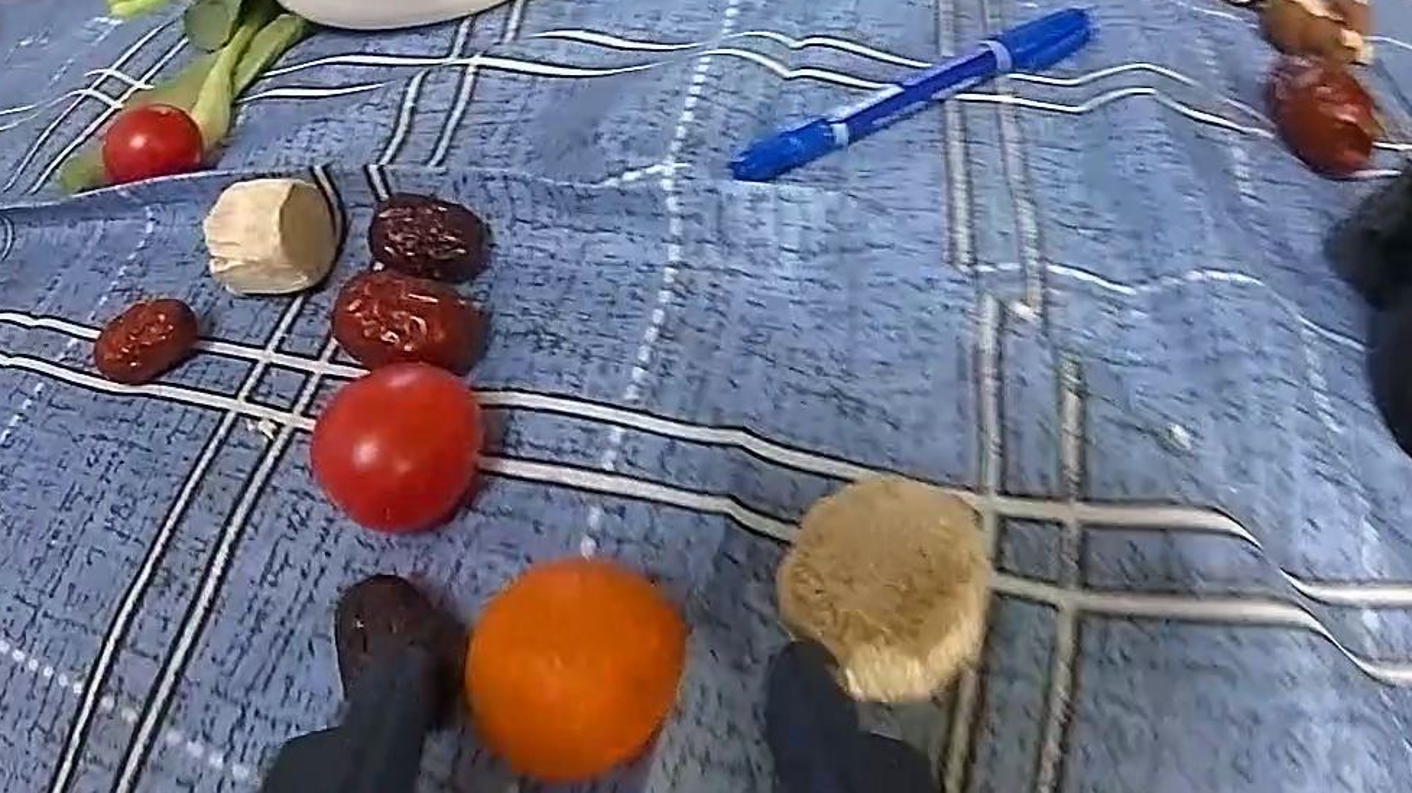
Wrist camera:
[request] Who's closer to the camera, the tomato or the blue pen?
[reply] the tomato
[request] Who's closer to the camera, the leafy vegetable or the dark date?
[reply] the dark date
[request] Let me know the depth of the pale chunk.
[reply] roughly 4.6 in
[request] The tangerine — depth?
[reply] roughly 4.5 in
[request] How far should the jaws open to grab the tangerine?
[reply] roughly 1.2 in
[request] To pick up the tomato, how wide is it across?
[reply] roughly 1.2 in
